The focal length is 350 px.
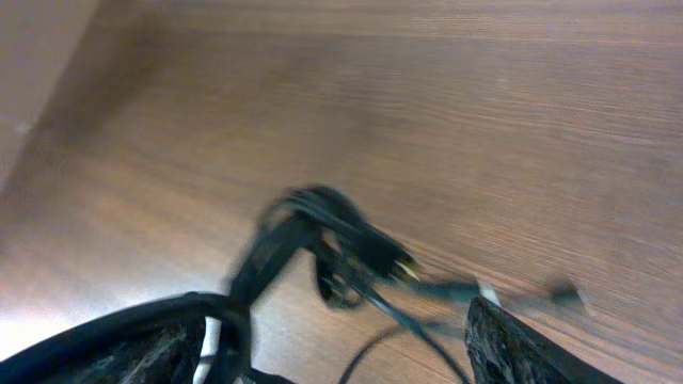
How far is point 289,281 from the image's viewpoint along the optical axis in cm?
39.7

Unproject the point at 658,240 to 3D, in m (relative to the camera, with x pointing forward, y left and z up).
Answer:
(0.274, -0.256, -0.040)

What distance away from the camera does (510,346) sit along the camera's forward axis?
71 millimetres

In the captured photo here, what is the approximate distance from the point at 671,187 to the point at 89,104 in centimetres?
89.6

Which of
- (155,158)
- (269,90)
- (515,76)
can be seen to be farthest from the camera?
(155,158)

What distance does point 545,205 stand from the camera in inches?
12.32

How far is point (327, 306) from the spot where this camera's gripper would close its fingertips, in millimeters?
292

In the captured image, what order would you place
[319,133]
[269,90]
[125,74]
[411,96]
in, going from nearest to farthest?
[411,96], [319,133], [269,90], [125,74]

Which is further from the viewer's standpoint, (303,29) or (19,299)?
(19,299)

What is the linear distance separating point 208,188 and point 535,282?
412 millimetres

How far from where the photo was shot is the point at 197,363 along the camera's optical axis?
8.9 centimetres

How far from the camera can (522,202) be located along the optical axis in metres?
0.322

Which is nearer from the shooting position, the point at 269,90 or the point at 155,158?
the point at 269,90

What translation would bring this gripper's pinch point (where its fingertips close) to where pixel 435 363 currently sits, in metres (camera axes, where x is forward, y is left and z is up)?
(0.219, -0.089, -0.123)

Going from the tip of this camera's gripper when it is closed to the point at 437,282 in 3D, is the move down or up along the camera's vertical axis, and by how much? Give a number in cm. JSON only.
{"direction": "down", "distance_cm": 5.3}

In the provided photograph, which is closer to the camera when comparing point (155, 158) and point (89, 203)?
point (155, 158)

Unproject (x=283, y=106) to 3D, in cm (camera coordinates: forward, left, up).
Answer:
(47.7, 7.6, 11.6)

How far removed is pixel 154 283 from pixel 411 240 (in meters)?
0.365

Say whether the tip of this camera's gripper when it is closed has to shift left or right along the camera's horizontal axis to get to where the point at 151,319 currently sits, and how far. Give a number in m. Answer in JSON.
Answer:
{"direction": "left", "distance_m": 0.039}

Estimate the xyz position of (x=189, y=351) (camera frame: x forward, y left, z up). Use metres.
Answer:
(0.084, 0.036, -0.039)

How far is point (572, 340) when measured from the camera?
10.95 inches

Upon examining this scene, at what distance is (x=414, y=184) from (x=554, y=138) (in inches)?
5.43

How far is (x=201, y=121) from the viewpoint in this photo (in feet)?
1.767

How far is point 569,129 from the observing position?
32.3 centimetres

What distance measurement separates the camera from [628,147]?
300 mm

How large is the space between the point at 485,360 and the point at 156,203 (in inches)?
21.37

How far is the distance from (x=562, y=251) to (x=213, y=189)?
0.418 meters
